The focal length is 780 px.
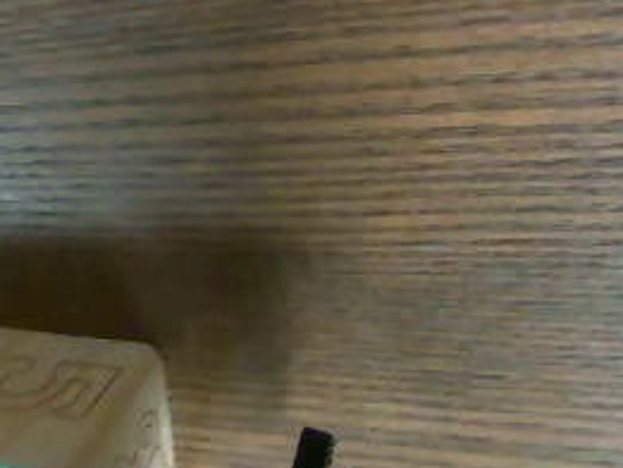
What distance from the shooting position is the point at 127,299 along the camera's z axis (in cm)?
11.0

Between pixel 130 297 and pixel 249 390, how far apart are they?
0.072ft

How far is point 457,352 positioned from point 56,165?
5.9cm

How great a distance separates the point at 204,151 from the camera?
9.9cm

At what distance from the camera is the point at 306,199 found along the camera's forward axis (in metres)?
0.10

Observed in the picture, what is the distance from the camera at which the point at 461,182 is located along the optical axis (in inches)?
3.70

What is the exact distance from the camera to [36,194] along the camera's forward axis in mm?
106

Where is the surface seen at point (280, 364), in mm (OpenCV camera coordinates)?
(-5, 18, 109)

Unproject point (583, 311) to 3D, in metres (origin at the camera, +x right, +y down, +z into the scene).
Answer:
(0.032, 0.009, 0.097)

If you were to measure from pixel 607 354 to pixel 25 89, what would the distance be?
8.1 cm

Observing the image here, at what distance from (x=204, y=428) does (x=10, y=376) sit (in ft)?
0.10

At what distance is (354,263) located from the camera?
0.10 metres

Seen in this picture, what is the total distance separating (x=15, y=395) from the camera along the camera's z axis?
9.9 centimetres

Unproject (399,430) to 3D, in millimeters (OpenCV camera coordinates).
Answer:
(12, 27, 109)

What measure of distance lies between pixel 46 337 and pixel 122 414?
0.074ft

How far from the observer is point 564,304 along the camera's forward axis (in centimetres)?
9.7

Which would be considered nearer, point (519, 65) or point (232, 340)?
point (519, 65)

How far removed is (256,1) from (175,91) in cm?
1.5

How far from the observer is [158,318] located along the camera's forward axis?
0.361 ft
